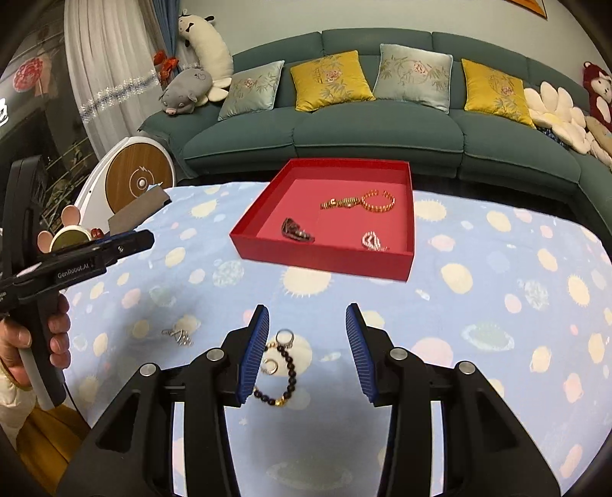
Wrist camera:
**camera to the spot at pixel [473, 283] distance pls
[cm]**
24 centimeters

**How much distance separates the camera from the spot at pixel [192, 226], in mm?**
440 millimeters

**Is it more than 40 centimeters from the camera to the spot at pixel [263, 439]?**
no

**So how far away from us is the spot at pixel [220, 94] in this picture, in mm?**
1260 millimeters

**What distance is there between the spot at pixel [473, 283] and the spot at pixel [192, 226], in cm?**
49 centimeters

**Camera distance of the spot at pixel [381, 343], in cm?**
8 centimeters

